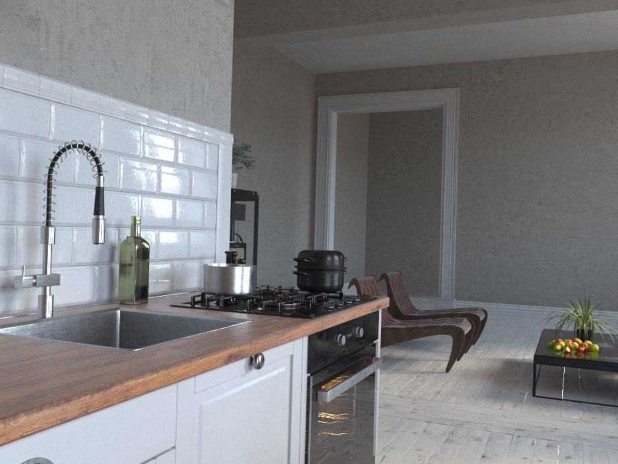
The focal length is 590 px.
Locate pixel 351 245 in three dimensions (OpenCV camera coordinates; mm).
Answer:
(700, 215, 9722)

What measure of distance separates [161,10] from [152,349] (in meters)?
1.47

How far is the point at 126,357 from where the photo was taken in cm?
114

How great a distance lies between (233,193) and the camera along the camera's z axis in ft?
17.1

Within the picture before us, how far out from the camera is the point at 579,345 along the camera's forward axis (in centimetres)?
426

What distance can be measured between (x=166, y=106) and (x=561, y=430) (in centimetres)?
278

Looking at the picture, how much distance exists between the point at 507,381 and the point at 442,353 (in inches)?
42.2

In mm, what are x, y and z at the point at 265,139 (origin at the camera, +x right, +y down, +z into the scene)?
(-514, -1098, 6994)

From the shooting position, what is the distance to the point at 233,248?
5.25 meters

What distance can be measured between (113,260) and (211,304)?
35cm

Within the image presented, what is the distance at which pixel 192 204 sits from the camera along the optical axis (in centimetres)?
234

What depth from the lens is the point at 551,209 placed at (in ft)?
22.7

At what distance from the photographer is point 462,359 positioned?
5239mm

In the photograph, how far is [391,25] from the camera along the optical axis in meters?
4.68

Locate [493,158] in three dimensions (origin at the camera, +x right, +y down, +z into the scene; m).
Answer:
(2.28, -0.91, 7.20)

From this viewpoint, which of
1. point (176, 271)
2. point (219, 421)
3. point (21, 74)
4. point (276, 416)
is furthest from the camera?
point (176, 271)

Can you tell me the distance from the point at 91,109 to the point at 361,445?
4.73 ft

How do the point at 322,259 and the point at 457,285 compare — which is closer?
the point at 322,259

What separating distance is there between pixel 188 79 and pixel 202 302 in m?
0.93

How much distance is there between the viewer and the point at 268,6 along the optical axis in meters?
5.07

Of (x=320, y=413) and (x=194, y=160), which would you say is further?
(x=194, y=160)

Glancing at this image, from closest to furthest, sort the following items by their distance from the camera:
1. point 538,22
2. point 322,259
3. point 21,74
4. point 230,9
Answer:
point 21,74, point 322,259, point 230,9, point 538,22

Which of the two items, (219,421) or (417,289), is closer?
(219,421)
